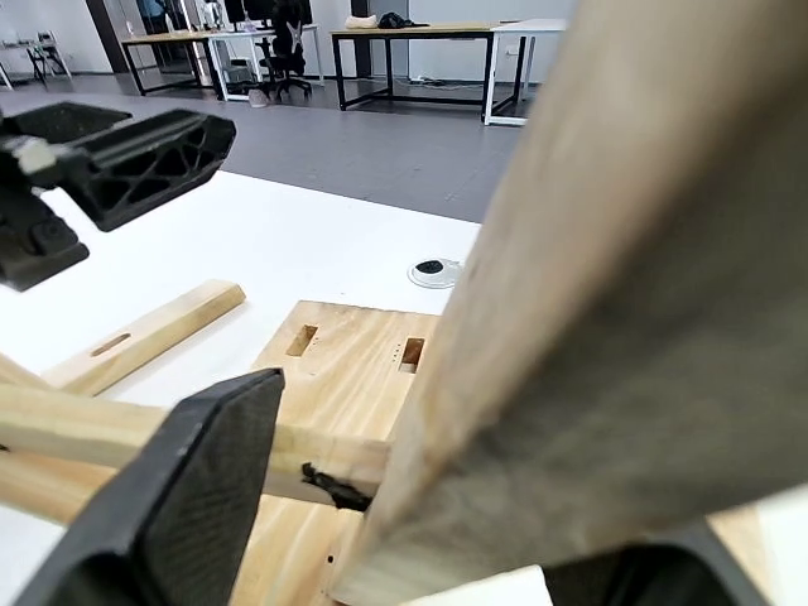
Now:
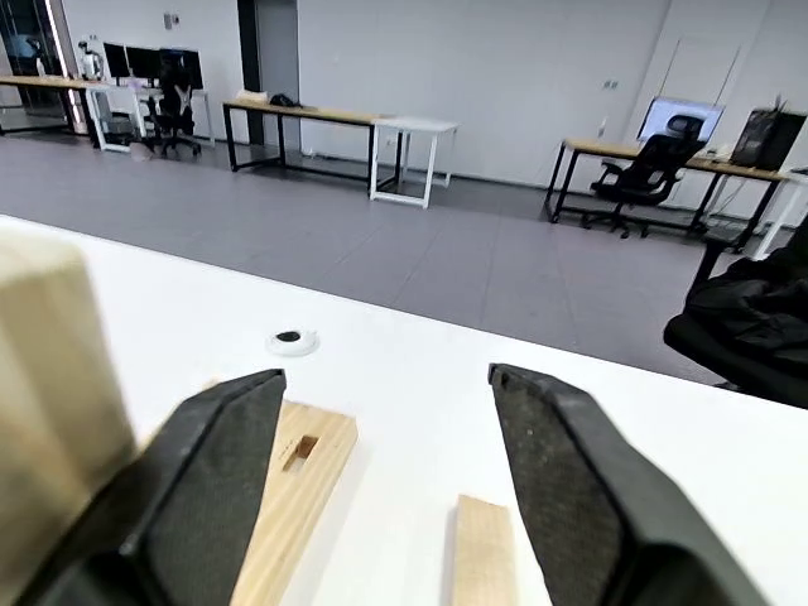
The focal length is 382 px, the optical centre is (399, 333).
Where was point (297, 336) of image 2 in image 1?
[439, 266]
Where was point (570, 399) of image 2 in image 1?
on the gripper
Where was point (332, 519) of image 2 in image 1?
hidden
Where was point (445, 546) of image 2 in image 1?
hidden
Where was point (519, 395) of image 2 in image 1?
on the gripper
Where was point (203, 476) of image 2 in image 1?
on the gripper
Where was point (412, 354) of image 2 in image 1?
hidden
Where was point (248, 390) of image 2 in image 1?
on the gripper
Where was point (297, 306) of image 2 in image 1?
[435, 234]
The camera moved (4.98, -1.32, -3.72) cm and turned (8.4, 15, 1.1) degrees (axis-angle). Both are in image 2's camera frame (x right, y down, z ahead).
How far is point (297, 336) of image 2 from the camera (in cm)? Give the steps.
Same point in image 1: (439, 266)
Lens distortion: small
With the camera's turn undone = (439, 266) rotated by (-8.4, -15, -1.1) degrees = (338, 323)
Shift in x = 338 - 297 = 41 px
Pixels from centre = 338 - 399 = -61 px
Depth = (focal length * move right - pixels from centre * move ahead) / shift = (382 * 4.98 - (-61) * (-3.72)) / 41 = (1902.36 - 226.92) / 41 = 1675.44 / 41 = 40.9 cm
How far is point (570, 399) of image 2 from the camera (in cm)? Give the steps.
Same point in image 1: it moves with the camera, so can't triangulate
Depth: about 7.1 cm
